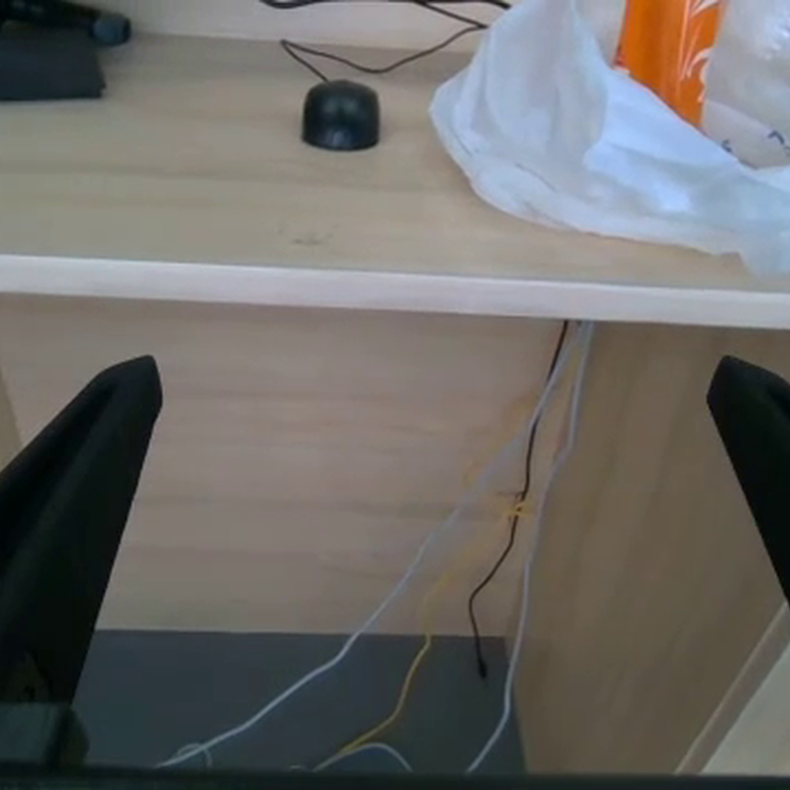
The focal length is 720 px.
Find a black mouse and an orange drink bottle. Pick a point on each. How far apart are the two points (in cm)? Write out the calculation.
Black mouse: at (336, 119), depth ≈ 45.6 cm
Orange drink bottle: at (674, 53), depth ≈ 42.3 cm
Difference across the image ≈ 20.5 cm
Depth difference = 45.6 - 42.3 = 3.3 cm
Total distance = sqrt(difference across the image^2 + depth difference^2) = sqrt(20.5^2 + 3.3^2) = 20.8 cm
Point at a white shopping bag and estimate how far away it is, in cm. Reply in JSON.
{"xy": [780, 187], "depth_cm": 29.0}
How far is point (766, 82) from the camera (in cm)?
50.4
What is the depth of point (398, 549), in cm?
112.9
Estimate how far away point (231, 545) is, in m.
1.137
